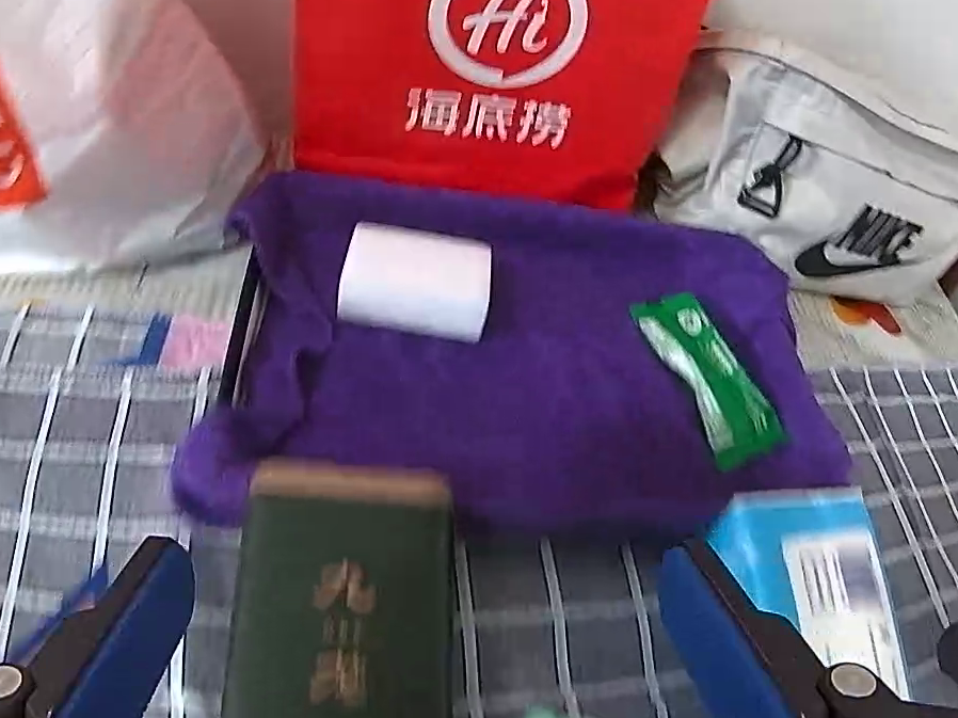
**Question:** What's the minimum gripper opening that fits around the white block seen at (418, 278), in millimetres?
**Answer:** 82

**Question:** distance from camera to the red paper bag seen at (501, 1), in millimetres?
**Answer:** 306

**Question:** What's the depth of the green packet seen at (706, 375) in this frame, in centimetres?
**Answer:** 38.2

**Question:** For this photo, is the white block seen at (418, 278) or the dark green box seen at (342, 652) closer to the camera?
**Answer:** dark green box

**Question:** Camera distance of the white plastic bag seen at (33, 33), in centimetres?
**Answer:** 21.3

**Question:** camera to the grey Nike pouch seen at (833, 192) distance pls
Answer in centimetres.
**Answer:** 39.2

